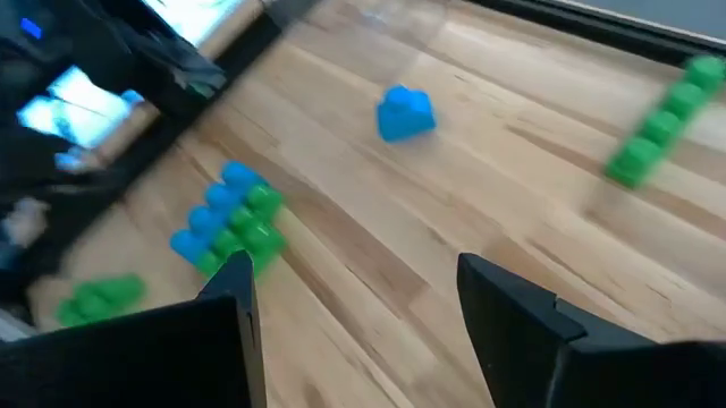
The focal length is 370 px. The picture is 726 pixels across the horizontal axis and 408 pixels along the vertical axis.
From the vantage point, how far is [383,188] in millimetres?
415

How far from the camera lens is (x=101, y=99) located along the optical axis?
621 mm

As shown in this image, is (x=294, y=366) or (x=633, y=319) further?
(x=294, y=366)

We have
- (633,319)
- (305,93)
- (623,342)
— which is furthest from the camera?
(305,93)

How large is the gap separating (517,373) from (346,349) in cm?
30.2

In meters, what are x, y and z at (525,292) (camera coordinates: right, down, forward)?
(0.033, 0.019, 0.079)

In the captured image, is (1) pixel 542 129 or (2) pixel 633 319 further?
(1) pixel 542 129

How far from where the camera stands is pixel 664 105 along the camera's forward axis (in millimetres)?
317

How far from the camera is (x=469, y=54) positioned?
45.2cm

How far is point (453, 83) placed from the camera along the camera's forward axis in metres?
0.442

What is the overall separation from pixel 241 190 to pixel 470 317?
14.85 inches

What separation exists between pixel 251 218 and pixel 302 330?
5.43 inches

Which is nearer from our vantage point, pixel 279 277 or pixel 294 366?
pixel 294 366

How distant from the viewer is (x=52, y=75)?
44.0 centimetres

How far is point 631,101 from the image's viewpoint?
0.359 metres

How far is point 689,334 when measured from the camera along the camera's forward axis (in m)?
0.271

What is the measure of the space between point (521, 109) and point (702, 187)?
0.563 ft

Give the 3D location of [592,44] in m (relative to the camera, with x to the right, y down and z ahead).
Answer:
(0.243, -0.175, 0.399)

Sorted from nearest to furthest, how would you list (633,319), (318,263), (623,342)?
(623,342), (633,319), (318,263)

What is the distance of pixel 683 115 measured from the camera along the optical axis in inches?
12.15

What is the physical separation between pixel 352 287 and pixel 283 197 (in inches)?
5.95

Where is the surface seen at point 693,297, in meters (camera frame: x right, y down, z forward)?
(0.247, 0.071, 0.279)

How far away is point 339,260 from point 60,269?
46.2 cm
